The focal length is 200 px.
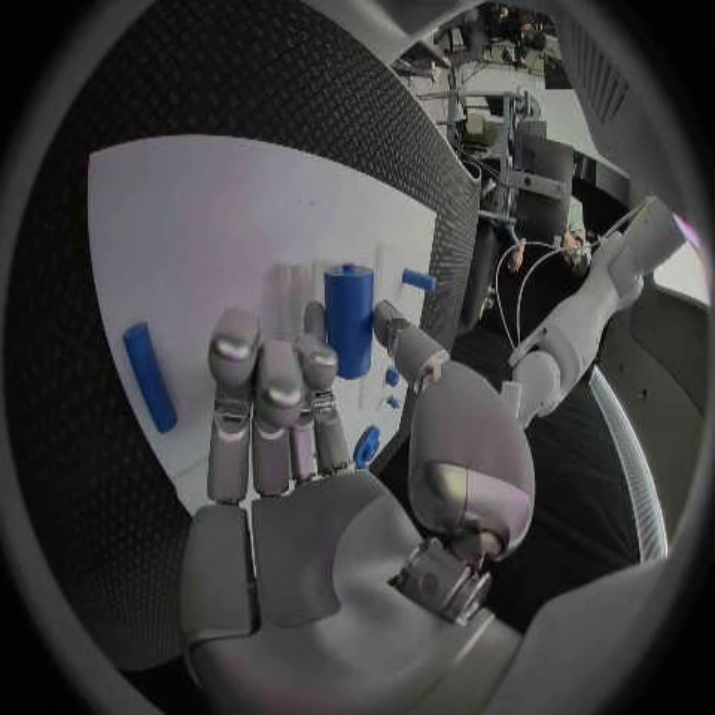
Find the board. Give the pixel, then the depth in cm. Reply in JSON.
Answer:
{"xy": [194, 224], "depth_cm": 7.8}

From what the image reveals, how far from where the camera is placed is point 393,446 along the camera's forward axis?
0.490m

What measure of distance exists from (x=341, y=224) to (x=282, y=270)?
0.062 m

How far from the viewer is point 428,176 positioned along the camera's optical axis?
0.770 feet

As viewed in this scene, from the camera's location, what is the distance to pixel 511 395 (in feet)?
0.793

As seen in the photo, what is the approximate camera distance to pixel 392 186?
7.52 inches

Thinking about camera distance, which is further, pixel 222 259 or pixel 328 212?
pixel 328 212

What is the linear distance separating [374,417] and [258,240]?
27.4cm

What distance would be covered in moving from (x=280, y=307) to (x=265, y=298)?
0.013 m

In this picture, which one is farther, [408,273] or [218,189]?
[408,273]

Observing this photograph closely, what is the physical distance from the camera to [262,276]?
0.119 m

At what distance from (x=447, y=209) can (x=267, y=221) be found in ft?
1.142

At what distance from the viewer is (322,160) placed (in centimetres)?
12.0

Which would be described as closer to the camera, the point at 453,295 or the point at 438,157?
the point at 438,157

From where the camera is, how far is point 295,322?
0.150 metres

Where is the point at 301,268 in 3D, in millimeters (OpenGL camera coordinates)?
(-38, 52, -140)

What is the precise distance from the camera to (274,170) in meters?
0.100

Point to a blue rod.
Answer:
[148,377]

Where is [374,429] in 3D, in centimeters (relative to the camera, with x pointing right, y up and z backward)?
(3.6, -9.8, -32.1)

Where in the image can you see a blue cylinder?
[346,316]
